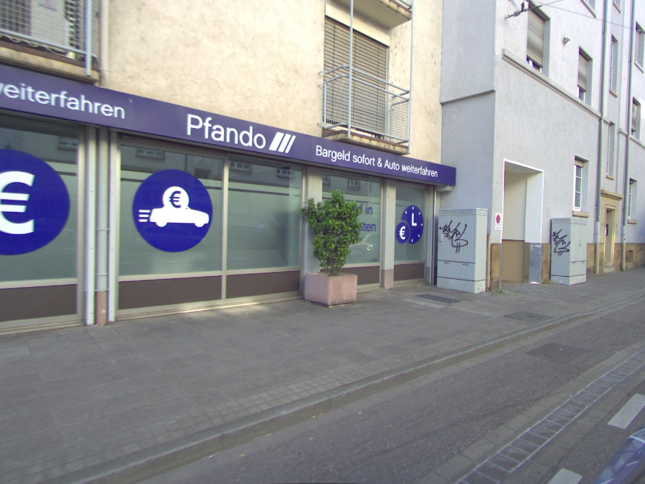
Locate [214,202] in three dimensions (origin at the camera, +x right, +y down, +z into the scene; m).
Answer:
(-1.72, -0.61, 6.37)

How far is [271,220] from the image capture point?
23.3 ft

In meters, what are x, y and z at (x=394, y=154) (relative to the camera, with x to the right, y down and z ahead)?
(1.51, -1.76, 8.36)

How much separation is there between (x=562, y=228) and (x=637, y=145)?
382 inches

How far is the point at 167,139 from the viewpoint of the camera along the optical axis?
5.69 metres

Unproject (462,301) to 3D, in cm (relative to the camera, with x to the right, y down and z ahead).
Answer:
(273, 111, 784)

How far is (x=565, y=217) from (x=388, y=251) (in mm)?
5902

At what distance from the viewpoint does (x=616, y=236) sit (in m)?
15.8

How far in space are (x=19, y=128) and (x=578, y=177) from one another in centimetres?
1506

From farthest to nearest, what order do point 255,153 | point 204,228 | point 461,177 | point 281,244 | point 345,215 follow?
1. point 461,177
2. point 281,244
3. point 345,215
4. point 255,153
5. point 204,228

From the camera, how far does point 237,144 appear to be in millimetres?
5970

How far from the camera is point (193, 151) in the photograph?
608cm

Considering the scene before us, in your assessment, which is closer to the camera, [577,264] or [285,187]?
[285,187]

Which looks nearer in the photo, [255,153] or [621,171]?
[255,153]

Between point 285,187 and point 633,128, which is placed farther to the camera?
point 633,128

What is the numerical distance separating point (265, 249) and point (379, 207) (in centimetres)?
313

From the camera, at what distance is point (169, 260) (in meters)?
6.11

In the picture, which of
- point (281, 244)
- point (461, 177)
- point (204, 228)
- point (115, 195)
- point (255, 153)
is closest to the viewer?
point (115, 195)

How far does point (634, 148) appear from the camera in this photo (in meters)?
17.0

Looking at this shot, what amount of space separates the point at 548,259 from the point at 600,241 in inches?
174

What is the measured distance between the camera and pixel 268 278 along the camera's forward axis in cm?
706

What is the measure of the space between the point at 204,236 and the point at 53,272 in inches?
80.3

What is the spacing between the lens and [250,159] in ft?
25.0
